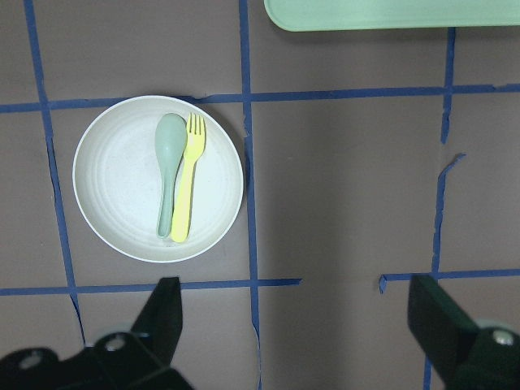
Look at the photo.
Robot self-check: advance 630mm in gripper direction; still short of the spoon? Return JSON. Answer: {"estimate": false}
Robot self-check: advance 140mm in gripper direction; still short of the fork? Return JSON. Answer: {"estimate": true}
Can you confirm the spoon lies to the right of the end effector? Return JSON. Answer: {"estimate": false}
What side-to-side motion aligns the claw with the fork (mm)? Return JSON. Count right as positive. Answer: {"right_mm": -112}
Estimate the vertical offset, in the gripper's own frame, from the end-effector axis to the spoon. Use mm. Return JSON. Use signs: + is down. Answer: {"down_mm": -3}
